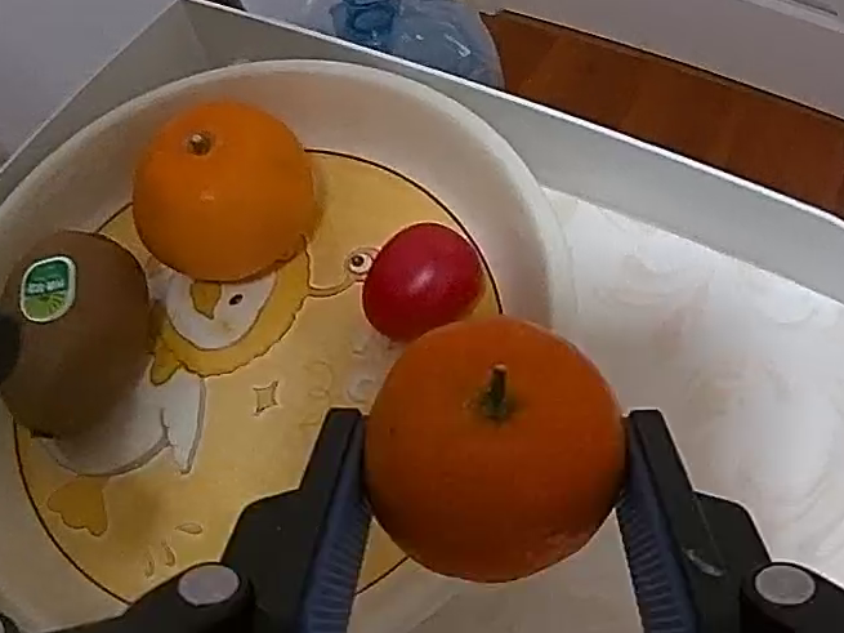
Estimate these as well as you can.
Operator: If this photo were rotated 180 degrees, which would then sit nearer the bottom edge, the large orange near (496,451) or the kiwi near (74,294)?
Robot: the kiwi
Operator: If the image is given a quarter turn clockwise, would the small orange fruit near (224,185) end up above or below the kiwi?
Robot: below
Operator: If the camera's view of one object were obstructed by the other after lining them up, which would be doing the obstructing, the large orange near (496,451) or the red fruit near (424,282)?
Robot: the large orange
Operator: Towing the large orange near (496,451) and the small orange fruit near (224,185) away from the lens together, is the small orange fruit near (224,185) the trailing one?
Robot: no
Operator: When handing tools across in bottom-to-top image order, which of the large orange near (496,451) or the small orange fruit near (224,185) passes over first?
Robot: the large orange
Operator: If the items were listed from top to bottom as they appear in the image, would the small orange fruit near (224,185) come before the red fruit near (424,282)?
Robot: yes
